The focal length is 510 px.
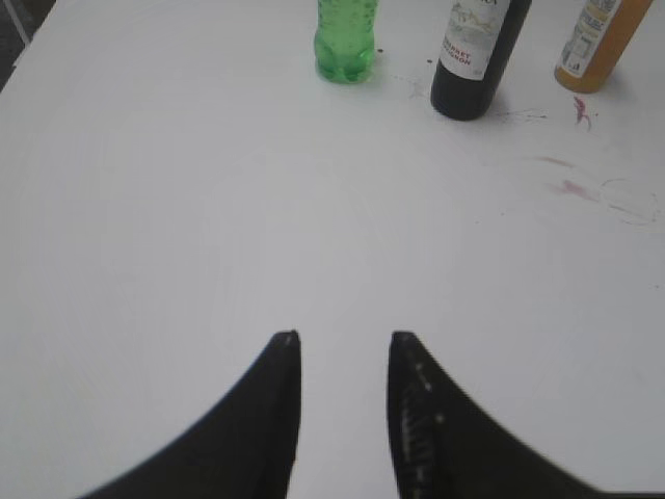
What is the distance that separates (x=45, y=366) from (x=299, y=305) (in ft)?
0.518

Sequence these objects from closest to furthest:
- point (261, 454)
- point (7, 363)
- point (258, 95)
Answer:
point (261, 454), point (7, 363), point (258, 95)

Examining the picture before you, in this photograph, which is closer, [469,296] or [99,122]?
[469,296]

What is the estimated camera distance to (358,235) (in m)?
0.391

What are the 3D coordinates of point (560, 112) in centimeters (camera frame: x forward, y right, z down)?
(51.2, 22.4, -12.2)

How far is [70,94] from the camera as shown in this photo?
475 millimetres

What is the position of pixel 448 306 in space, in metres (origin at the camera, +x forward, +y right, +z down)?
(0.356, 0.079, 0.050)

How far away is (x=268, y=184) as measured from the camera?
41.9 cm

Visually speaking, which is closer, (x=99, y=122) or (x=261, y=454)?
(x=261, y=454)

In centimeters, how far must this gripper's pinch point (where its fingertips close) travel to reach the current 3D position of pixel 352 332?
22.0

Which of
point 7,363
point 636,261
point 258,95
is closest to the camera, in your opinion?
point 7,363

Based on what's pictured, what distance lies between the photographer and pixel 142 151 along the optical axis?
0.434 m

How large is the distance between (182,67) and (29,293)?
10.88 inches

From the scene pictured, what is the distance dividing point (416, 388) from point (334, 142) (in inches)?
15.13

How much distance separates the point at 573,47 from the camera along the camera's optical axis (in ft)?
1.670

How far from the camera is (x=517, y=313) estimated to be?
14.04 inches

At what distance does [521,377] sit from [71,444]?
0.267 meters

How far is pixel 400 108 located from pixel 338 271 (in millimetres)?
208

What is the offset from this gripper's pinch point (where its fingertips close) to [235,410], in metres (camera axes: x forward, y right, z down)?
(-0.036, -0.019, -0.004)

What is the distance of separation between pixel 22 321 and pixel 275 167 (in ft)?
0.701

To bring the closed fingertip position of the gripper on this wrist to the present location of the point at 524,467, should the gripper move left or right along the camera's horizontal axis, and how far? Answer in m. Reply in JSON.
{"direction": "right", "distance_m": 0.023}

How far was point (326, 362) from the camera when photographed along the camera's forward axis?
32.3 centimetres

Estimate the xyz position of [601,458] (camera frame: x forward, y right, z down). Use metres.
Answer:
(0.297, 0.153, 0.129)

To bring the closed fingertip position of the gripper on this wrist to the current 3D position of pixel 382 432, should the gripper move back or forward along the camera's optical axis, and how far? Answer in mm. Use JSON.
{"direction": "forward", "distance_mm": 177}

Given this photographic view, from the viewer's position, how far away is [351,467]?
0.284 meters

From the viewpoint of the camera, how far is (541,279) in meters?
0.377

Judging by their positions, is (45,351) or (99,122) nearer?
(45,351)
